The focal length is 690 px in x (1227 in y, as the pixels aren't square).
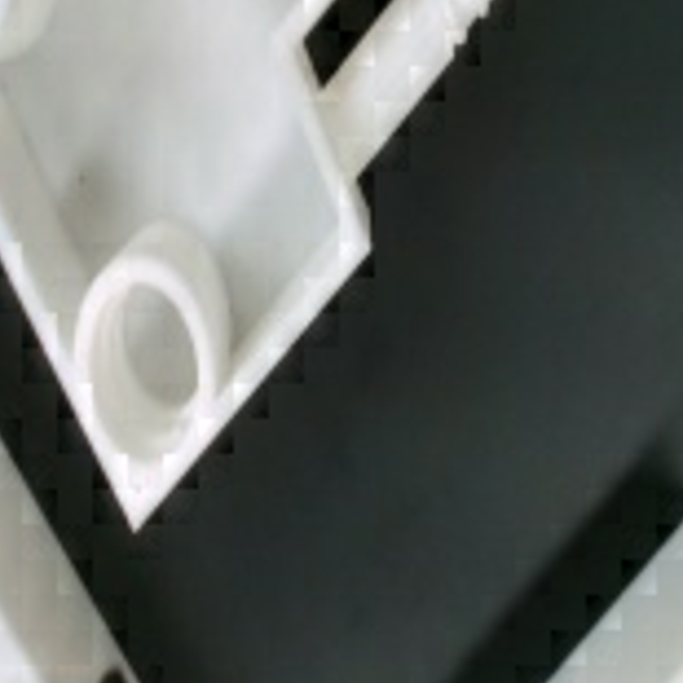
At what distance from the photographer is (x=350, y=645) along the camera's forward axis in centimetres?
21.1

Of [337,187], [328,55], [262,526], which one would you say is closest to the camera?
[337,187]

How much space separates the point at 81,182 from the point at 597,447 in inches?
5.90

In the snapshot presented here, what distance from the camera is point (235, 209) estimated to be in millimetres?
191

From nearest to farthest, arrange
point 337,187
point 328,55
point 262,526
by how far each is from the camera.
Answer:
point 337,187 < point 328,55 < point 262,526

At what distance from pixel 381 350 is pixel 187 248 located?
0.180 feet

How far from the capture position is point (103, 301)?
169 mm

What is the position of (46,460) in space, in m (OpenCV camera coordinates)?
(-0.084, 0.019, 0.205)

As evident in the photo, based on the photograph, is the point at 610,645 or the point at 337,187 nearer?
the point at 337,187

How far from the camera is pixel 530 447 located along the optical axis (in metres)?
0.20

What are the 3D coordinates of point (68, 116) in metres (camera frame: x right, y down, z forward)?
(-0.071, -0.033, 0.189)

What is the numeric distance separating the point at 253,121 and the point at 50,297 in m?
0.06

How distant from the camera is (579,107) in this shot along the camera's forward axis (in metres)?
0.18

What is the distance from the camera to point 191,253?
18.3 cm

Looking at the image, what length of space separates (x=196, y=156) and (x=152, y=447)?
4.5 cm

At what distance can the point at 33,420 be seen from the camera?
203 mm

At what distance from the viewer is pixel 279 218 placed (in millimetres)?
191

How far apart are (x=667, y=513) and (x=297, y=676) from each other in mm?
115

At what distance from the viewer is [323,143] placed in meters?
0.16

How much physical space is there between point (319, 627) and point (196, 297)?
7.4 centimetres

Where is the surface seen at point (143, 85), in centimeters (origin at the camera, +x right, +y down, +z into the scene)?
(-5.2, -3.7, 18.7)

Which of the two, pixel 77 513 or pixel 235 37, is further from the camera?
pixel 77 513

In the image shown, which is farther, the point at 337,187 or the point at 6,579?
the point at 6,579
